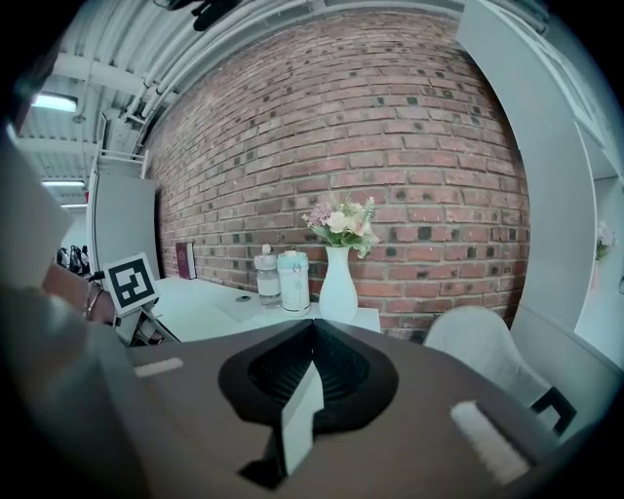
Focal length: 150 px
**Question:** Need the farther of the point at (x=225, y=258) and the point at (x=279, y=248) from the camera.
**Answer:** the point at (x=225, y=258)

**Question:** is the point at (x=431, y=218) more distant from the lens than the point at (x=212, y=290)
Write 1 for yes and 0 for no.
**Answer:** 0

**Question:** Is the point at (x=279, y=370) nearer the camera than the point at (x=255, y=168) is? Write 1 for yes and 0 for no.
**Answer:** 1

**Question:** please estimate depth for the point at (x=325, y=188)
**Answer:** 0.460 m

